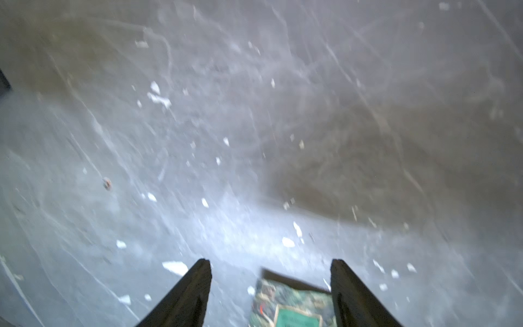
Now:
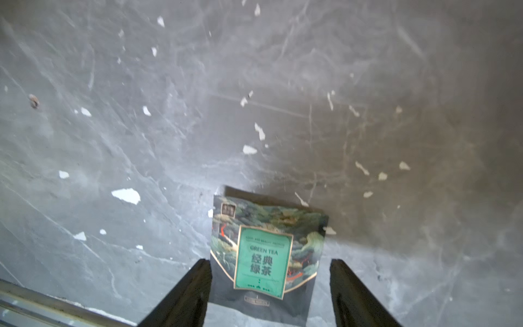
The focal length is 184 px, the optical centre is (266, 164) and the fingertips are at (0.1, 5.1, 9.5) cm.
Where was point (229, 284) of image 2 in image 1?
out of view
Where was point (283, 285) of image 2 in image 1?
out of view
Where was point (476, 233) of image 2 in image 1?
[469, 325]
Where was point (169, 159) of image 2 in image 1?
[218, 242]
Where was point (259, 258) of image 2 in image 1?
out of view
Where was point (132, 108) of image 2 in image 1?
[193, 199]
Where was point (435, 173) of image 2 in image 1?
[435, 275]
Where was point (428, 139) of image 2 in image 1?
[428, 249]
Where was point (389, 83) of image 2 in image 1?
[398, 206]
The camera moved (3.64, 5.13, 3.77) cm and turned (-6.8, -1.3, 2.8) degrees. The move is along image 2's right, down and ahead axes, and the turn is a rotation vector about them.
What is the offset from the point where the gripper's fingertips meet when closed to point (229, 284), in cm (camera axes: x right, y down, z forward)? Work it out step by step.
Match in image 1: out of view, so can't triangulate
Estimated depth ≈ 14.1 cm
Right of the camera ≈ -2.9 cm
Down from the camera ≈ 8.6 cm
Offset = (right, down, depth) - fingertips = (-2.9, 8.6, 14.1) - (0.1, 5.1, 9.5) = (-3.0, 3.5, 4.6) cm
If I closed now, would that point be between the fingertips? no
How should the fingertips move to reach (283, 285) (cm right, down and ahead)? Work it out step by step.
Match in image 1: out of view, so can't triangulate
Estimated depth ≈ 13.4 cm
Right of the camera ≈ 1.2 cm
Down from the camera ≈ 8.2 cm
Offset = (right, down, depth) - fingertips = (1.2, 8.2, 13.4) - (0.1, 5.1, 9.5) = (1.1, 3.1, 3.9) cm
If I closed now, would that point be between the fingertips? no
